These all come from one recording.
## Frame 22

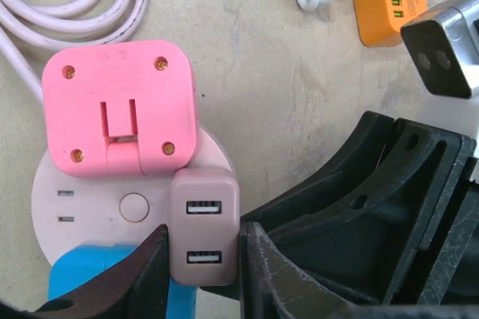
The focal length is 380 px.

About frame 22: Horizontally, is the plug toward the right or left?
Left
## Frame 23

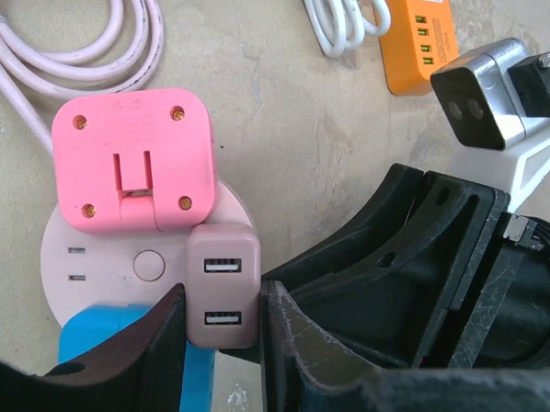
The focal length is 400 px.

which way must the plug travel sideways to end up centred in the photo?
Right
